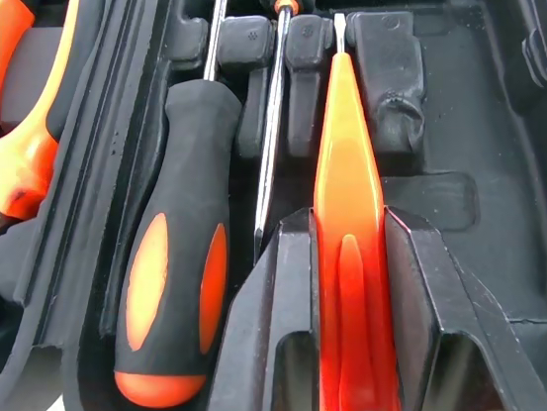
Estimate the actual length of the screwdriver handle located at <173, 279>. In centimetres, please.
Approximately 8.9cm

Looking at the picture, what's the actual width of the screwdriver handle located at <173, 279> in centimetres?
Approximately 2.3cm

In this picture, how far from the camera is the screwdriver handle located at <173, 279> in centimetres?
Approximately 9.4cm

